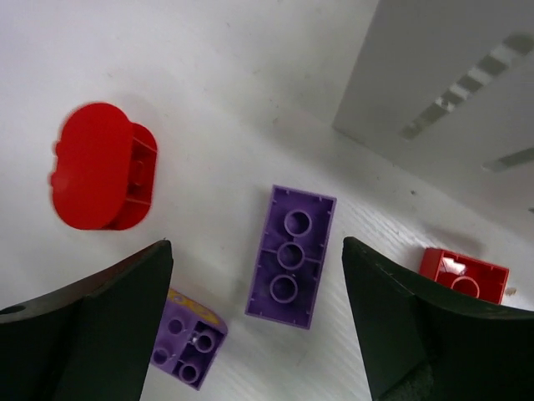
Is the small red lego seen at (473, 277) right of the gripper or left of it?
right
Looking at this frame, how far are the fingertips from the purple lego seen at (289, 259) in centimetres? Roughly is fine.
2 cm
